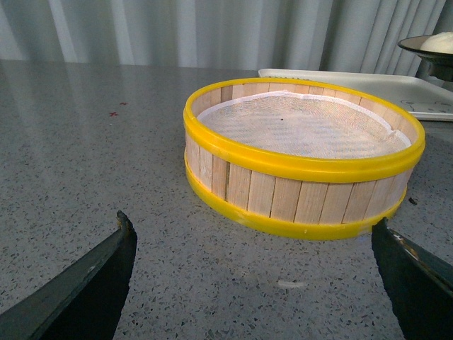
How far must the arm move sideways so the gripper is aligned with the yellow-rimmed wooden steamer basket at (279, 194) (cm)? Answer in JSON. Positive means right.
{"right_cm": 2.8}

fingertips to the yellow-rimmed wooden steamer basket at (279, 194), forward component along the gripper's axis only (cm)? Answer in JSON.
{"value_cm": 8.4}

